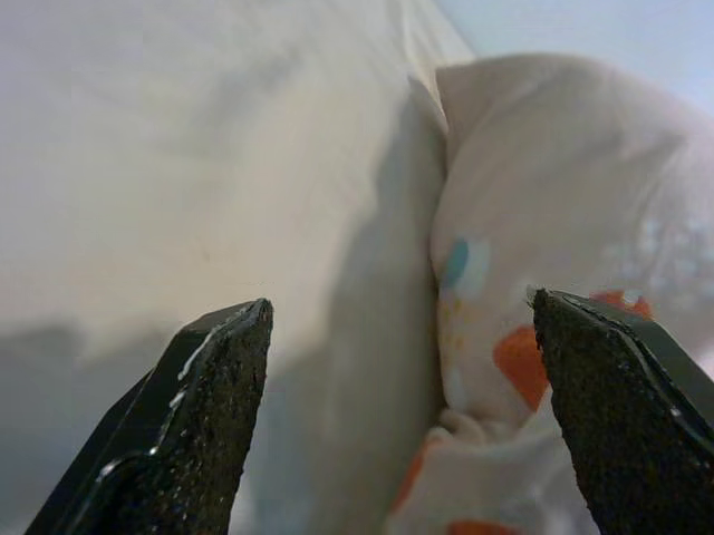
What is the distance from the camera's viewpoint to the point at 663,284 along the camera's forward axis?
199mm

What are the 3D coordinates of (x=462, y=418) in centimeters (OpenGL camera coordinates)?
(5.2, -7.4, -22.0)

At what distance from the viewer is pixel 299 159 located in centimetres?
26.0

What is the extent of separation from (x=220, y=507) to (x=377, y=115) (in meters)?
0.34

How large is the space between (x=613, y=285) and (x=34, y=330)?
228 mm

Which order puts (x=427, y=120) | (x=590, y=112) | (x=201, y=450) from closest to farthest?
(x=201, y=450) → (x=590, y=112) → (x=427, y=120)

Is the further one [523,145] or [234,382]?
[523,145]

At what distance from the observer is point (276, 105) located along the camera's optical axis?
0.26m

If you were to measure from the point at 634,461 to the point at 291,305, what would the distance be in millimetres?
158

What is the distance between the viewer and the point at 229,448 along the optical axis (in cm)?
8.0

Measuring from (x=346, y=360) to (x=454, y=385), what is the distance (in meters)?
0.06

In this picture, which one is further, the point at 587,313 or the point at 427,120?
the point at 427,120

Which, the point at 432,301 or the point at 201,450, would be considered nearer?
the point at 201,450

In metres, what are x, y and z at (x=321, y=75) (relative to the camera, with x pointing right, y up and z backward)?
(-0.025, 0.137, -0.318)

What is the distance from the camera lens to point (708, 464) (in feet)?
0.18

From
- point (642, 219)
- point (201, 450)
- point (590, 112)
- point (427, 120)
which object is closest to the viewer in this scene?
point (201, 450)

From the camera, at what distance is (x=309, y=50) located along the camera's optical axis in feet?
1.05

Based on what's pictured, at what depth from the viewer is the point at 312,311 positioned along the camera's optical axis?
0.22 metres

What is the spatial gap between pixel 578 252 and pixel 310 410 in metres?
0.16

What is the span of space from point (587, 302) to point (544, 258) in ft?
0.54

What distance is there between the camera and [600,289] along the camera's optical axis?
214 millimetres

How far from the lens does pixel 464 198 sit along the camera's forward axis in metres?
0.32

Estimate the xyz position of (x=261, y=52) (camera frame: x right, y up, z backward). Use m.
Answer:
(-0.058, 0.132, -0.274)
